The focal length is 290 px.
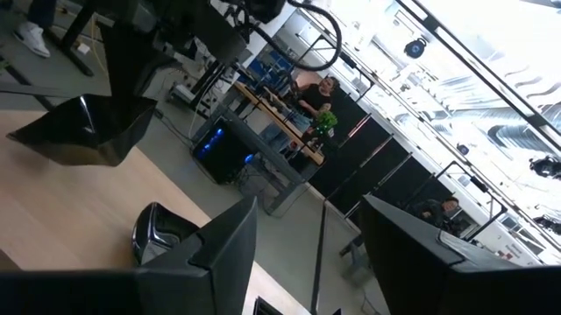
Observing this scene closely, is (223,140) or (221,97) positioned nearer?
(223,140)

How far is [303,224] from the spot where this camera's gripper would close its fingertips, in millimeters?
3653

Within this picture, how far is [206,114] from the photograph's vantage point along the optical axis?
3934 millimetres

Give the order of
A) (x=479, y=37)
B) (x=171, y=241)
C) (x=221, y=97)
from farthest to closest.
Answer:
(x=221, y=97) → (x=479, y=37) → (x=171, y=241)

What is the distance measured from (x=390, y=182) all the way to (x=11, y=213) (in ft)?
14.274

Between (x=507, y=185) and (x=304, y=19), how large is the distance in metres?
3.517

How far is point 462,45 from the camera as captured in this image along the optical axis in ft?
7.981

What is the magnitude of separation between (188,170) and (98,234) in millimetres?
2514

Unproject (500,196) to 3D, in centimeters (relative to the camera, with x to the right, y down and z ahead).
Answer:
(284.7, 51.0, 370.3)

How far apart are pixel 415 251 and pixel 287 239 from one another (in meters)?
3.046

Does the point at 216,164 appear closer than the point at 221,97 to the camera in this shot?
Yes

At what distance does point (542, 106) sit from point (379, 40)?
2120mm

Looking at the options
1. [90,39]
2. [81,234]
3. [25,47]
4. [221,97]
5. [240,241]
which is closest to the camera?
[240,241]

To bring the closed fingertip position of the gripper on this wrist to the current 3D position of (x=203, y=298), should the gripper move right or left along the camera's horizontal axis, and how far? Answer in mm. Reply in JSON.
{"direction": "left", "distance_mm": 26}

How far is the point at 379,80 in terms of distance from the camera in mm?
4115

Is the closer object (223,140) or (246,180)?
(223,140)

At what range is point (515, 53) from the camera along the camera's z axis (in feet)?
8.506

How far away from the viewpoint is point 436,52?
381.6 cm

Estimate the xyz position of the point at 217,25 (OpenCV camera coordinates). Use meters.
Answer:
(-0.064, -0.126, 0.269)

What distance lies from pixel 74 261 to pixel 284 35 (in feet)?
13.803

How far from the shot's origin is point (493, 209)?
374.3 centimetres

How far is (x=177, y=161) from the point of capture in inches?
103.44

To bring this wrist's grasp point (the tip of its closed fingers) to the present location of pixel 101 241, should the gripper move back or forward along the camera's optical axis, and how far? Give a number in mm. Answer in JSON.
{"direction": "forward", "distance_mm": 117}

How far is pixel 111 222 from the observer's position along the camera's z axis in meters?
0.248

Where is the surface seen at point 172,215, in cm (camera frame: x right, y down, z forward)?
(-10.9, 5.6, 27.2)

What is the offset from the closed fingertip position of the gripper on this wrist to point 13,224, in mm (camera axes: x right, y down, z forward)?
(-194, 26, 80)

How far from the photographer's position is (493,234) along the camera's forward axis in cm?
368.2
